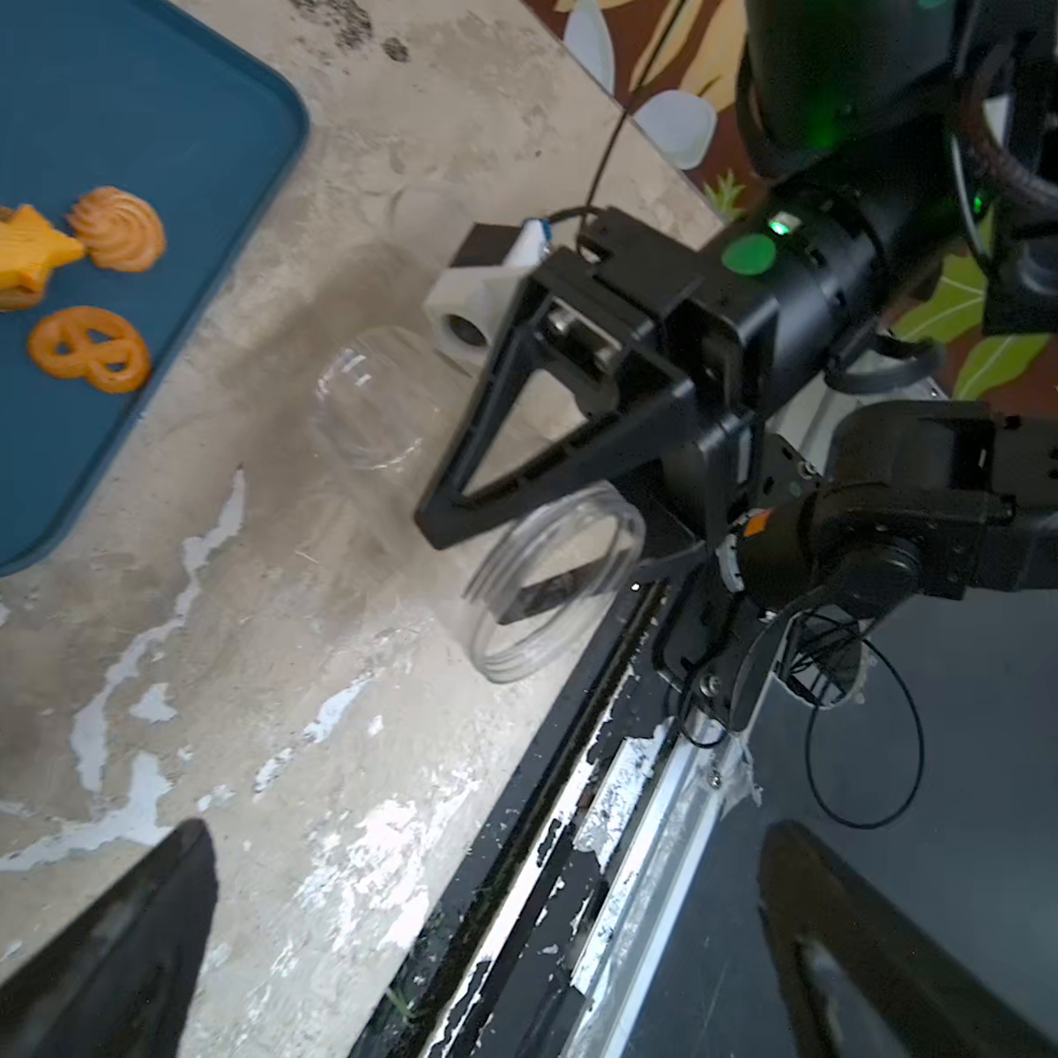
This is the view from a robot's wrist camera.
Prompt: Turned upside down by a half turn, would the image show the orange swirl seen at column 115, row 222 in its left half?
Response: no

Prompt: Is the horizontal gap from the orange swirl seen at column 115, row 222 to the left edge bigger than half the image width?
Response: no

